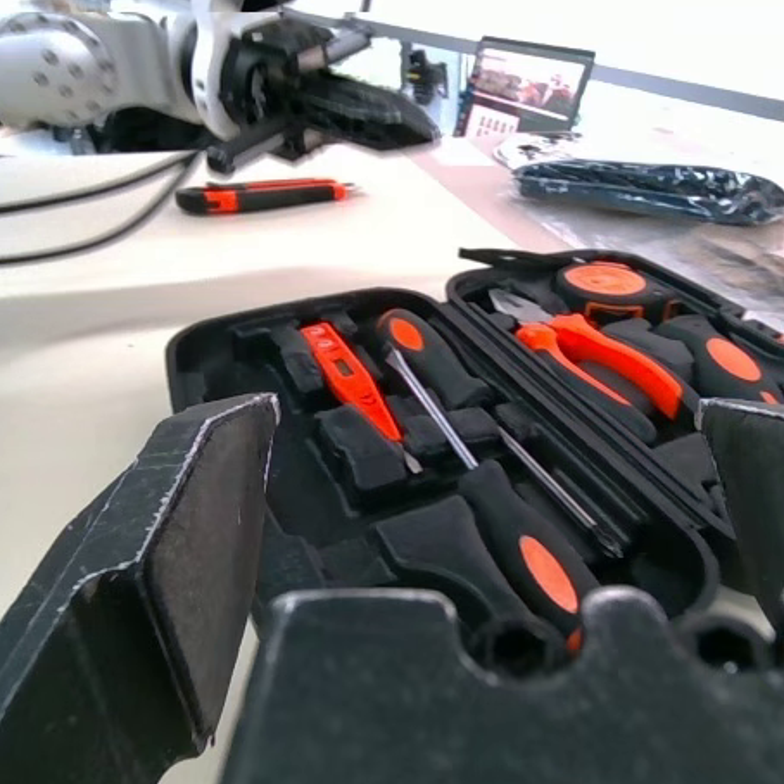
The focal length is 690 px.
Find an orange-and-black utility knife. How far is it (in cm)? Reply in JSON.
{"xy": [251, 197], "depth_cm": 56.8}
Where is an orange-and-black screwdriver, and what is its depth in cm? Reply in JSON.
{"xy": [543, 565], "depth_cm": 21.9}
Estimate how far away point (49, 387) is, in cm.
33.5
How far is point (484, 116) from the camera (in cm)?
123.2
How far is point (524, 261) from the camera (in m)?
0.418
